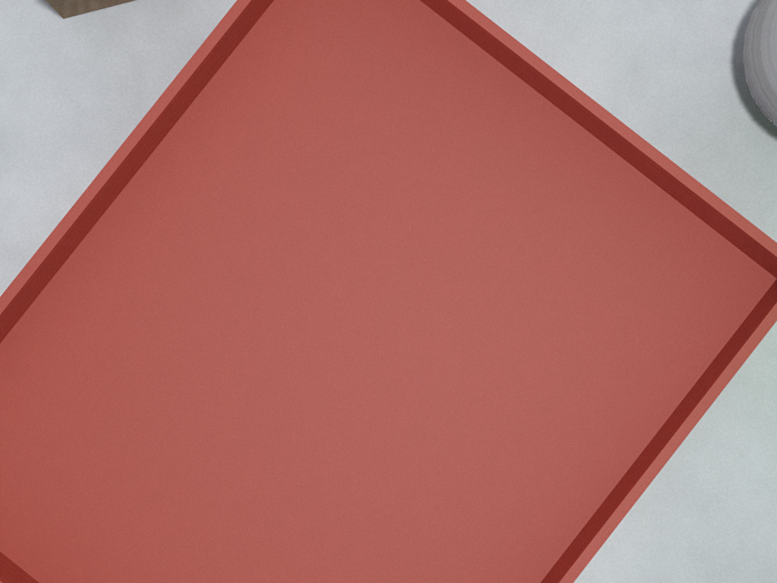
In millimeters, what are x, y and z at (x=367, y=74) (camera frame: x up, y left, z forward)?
(68, 7, 491)

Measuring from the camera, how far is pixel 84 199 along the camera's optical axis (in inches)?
18.20

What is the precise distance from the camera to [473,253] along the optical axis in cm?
48.8

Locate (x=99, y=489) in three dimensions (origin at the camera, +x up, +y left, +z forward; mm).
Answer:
(-62, 90, 485)

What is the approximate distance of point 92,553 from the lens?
1.588ft

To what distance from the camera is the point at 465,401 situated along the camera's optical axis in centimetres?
48.6

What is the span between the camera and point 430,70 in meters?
0.491

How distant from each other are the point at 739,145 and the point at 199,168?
0.560 feet

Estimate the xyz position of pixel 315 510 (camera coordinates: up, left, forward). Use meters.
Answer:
(-0.068, 0.023, 0.485)

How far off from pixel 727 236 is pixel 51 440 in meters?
0.220

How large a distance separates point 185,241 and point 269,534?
0.311 ft

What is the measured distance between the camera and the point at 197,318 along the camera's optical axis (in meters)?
0.487

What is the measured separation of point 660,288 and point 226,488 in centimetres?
14.9

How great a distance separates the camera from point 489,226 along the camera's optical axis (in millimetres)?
488

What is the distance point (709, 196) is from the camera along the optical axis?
0.462 m

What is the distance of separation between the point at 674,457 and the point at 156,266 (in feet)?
0.568

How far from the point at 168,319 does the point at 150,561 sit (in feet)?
0.247

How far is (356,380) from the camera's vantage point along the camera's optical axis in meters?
0.486
